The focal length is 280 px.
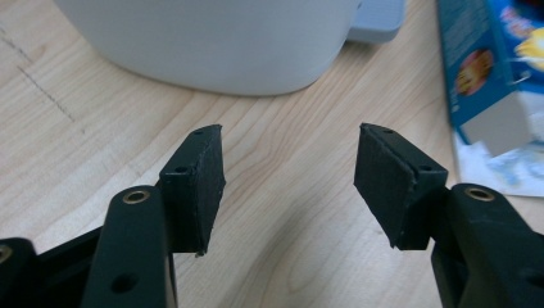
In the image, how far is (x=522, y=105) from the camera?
136 millimetres

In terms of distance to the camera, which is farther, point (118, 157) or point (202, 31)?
point (118, 157)

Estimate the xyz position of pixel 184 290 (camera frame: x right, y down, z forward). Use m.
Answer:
(-0.043, 0.067, 0.136)

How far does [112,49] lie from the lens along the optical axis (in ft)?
0.55

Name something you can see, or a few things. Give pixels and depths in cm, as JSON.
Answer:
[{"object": "colourful snack box", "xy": [481, 71], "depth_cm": 15.8}]

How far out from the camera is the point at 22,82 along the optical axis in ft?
0.59

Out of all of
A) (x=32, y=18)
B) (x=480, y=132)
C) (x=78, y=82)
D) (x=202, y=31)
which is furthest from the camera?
(x=32, y=18)

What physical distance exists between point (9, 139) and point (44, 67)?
0.05m

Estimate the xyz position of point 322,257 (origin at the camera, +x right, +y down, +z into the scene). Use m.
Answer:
(0.026, 0.053, 0.144)

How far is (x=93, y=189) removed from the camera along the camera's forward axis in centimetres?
15.4

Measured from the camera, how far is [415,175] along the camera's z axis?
0.08 m

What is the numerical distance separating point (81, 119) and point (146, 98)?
4.1 cm

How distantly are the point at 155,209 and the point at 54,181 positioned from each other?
12.8 centimetres

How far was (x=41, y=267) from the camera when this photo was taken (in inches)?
2.46

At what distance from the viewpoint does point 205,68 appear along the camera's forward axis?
16.1 centimetres

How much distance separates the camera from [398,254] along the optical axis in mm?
145

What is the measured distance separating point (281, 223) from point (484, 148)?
12.6 cm
